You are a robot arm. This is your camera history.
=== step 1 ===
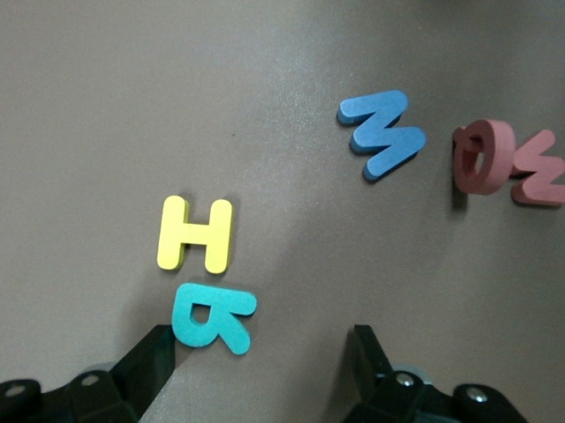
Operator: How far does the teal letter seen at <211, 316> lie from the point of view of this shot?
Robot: The teal letter seen at <211, 316> has a depth from the camera of 14.4 centimetres.
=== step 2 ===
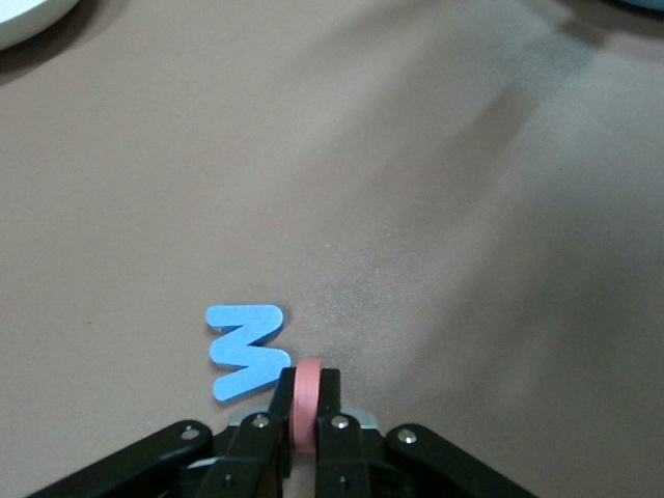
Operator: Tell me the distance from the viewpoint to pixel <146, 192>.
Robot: Measured from the camera, pixel <146, 192> is 19.7 centimetres away.
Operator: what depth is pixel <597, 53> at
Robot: From the viewpoint of this photo, pixel <597, 53> is 26.7 centimetres away.
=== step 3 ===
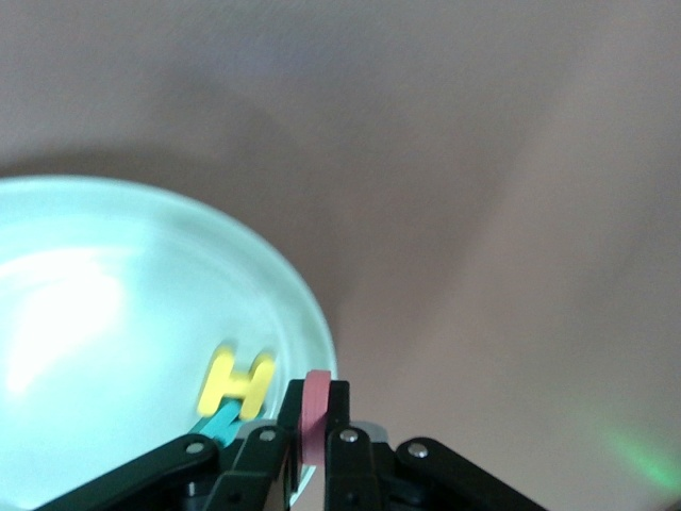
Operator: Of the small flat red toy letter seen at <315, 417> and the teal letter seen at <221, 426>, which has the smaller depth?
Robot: Of the two, the small flat red toy letter seen at <315, 417> and the teal letter seen at <221, 426>, the one nearest the camera is the small flat red toy letter.
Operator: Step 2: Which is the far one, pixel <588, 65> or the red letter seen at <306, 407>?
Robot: Out of pixel <588, 65> and the red letter seen at <306, 407>, the one further from the camera is pixel <588, 65>.
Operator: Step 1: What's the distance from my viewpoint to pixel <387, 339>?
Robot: Looking through the camera, pixel <387, 339> is about 15.0 centimetres away.
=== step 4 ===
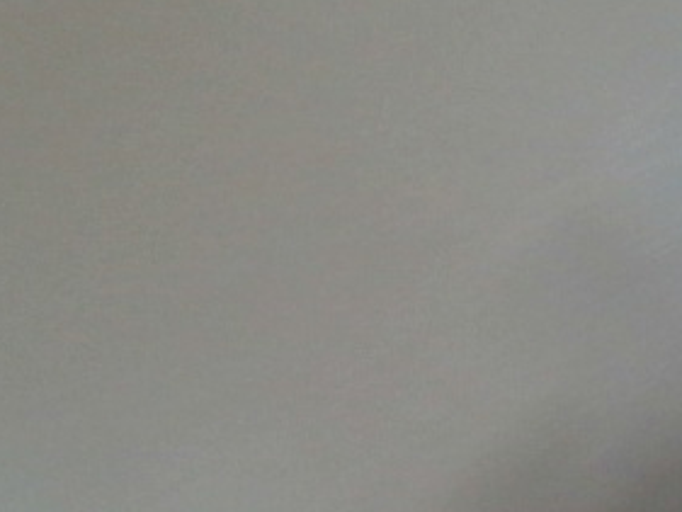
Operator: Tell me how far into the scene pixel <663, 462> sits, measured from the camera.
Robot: The distance from the camera to pixel <663, 462> is 21.8 centimetres.
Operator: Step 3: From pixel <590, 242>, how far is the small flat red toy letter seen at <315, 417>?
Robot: Between pixel <590, 242> and the small flat red toy letter seen at <315, 417>, the distance is 22.9 centimetres.
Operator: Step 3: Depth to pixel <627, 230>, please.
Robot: The camera sees pixel <627, 230> at a depth of 27.8 centimetres.
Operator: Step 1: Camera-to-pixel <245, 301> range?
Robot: Looking through the camera, pixel <245, 301> is about 14.6 centimetres away.
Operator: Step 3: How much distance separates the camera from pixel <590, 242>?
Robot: As far as I can tell, pixel <590, 242> is 26.8 centimetres from the camera.
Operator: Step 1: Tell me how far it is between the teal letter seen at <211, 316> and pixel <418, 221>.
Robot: From the teal letter seen at <211, 316> to pixel <418, 221> it is 10.2 centimetres.
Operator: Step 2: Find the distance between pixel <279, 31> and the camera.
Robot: Pixel <279, 31> is at a depth of 25.5 centimetres.
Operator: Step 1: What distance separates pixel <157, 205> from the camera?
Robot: Looking through the camera, pixel <157, 205> is about 15.4 centimetres away.
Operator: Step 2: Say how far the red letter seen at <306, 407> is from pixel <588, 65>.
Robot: Measured in 3D, the distance from the red letter seen at <306, 407> to pixel <588, 65> is 27.8 centimetres.
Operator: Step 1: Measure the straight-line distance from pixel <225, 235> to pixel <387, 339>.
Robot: As the crow flies, pixel <225, 235> to pixel <387, 339> is 8.4 centimetres.
